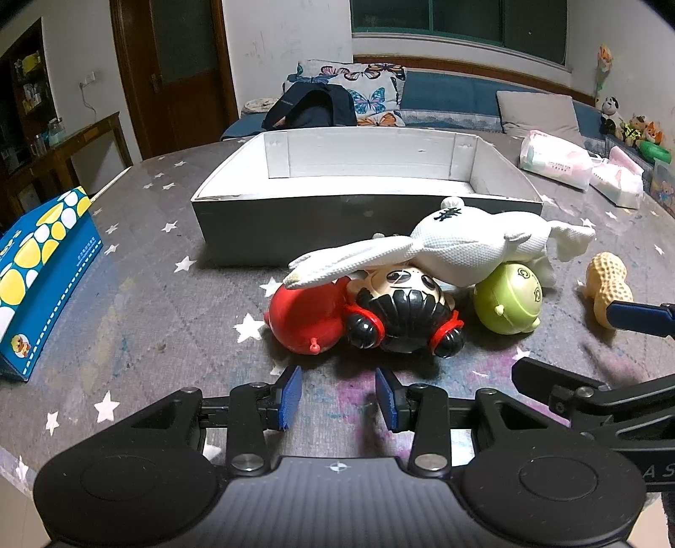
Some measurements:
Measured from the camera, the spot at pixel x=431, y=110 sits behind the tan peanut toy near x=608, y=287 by 143 cm.
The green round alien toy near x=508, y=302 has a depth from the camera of 17 cm.
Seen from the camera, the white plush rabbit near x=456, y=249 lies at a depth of 16 cm.
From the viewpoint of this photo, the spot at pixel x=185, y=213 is 36 cm away.
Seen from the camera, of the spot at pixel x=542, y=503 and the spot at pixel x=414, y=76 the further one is the spot at pixel x=414, y=76.
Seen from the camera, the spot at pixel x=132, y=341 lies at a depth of 22 cm.
